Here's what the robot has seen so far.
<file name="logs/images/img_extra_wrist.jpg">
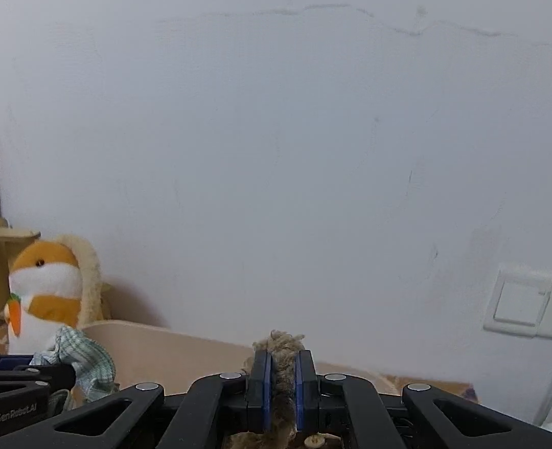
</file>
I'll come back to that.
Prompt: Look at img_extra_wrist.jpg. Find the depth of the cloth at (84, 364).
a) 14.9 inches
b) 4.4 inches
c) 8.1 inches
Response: c) 8.1 inches

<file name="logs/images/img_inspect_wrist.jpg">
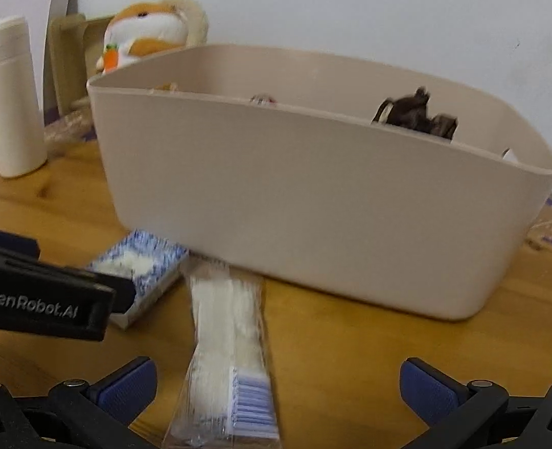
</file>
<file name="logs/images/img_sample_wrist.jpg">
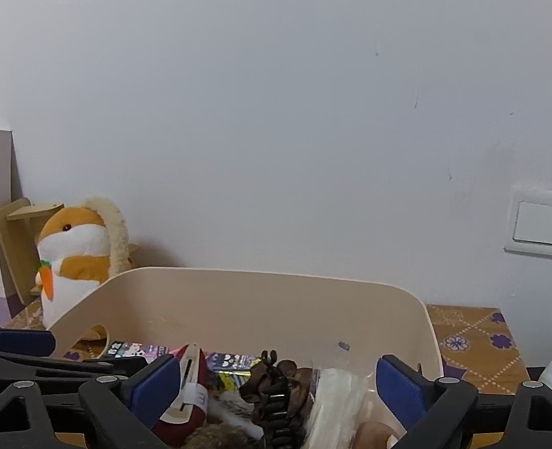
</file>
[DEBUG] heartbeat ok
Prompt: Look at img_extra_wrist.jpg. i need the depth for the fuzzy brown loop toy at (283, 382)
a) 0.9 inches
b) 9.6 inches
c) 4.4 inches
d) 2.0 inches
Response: c) 4.4 inches

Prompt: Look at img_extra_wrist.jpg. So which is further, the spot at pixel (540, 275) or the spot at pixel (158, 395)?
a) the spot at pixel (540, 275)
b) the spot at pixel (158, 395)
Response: a) the spot at pixel (540, 275)

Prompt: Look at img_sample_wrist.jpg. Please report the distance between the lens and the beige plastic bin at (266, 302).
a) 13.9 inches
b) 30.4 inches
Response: a) 13.9 inches

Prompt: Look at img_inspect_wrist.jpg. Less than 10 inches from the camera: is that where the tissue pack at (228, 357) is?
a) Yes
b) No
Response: a) Yes

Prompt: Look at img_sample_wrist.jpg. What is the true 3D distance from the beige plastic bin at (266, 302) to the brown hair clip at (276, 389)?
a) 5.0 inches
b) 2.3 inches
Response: a) 5.0 inches

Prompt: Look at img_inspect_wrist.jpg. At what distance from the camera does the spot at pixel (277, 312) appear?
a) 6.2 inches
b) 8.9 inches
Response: b) 8.9 inches

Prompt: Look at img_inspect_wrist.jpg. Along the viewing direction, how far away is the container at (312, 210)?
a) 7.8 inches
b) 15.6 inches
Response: a) 7.8 inches

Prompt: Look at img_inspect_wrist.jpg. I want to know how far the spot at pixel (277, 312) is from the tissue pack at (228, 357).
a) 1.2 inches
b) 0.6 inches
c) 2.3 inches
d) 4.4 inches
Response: c) 2.3 inches

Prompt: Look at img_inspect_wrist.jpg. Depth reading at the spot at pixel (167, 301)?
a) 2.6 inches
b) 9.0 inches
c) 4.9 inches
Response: b) 9.0 inches

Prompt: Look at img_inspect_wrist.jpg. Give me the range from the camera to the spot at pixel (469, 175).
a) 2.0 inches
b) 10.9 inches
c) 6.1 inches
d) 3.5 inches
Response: c) 6.1 inches

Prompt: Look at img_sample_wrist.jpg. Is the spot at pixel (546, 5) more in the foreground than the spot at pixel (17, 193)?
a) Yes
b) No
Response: a) Yes

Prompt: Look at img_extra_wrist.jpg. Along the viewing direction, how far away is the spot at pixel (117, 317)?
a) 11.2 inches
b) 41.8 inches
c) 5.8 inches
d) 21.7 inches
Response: d) 21.7 inches

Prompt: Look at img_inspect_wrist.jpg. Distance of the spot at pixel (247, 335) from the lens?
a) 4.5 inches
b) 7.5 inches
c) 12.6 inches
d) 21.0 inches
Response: b) 7.5 inches

